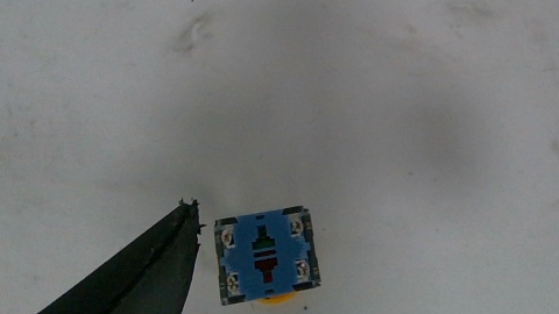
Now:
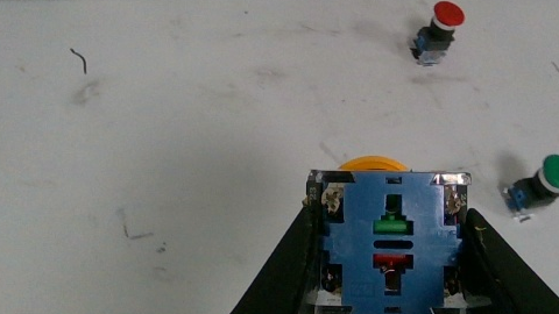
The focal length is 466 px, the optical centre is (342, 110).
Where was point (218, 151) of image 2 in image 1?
[390, 147]
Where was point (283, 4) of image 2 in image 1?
out of view
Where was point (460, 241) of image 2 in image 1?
on the gripper
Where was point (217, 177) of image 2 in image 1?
[388, 193]
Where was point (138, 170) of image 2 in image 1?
[267, 173]
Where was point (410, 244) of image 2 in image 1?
moved
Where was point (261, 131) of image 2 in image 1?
[457, 114]
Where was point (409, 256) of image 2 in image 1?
moved
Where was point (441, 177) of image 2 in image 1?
moved
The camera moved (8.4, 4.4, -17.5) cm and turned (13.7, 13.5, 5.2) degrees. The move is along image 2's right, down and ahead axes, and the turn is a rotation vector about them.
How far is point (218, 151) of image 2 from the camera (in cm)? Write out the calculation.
Same point in image 1: (390, 147)
Lens distortion: small
Corrected for the turn = (390, 147) rotated by (-13.7, -13.5, -5.2) degrees = (288, 265)
Parallax in y = 265 - 151 = 114 px
Pixels from centre = 265 - 110 = 155 px
Depth = (focal length * move down - pixels from centre * move ahead) / parallax = (466 * 4.4 - 155 * (-17.5)) / 114 = (2050.4 - (-2712.5)) / 114 = 4762.9 / 114 = 41.8 cm
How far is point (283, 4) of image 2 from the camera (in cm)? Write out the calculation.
Same point in image 1: out of view, so can't triangulate
Depth by eye ≈ 56.5 cm
